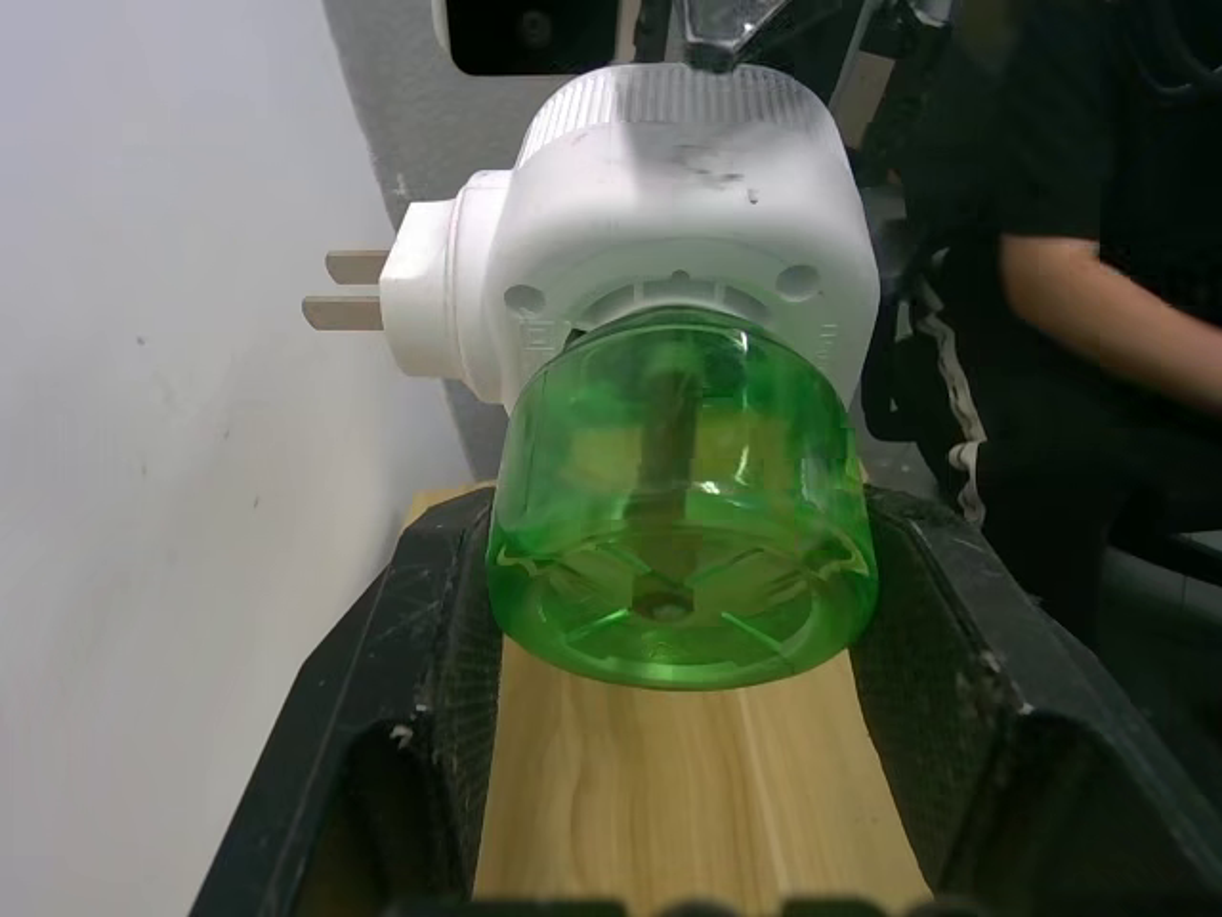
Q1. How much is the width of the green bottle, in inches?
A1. 1.5 inches

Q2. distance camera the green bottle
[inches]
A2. 2.8 inches

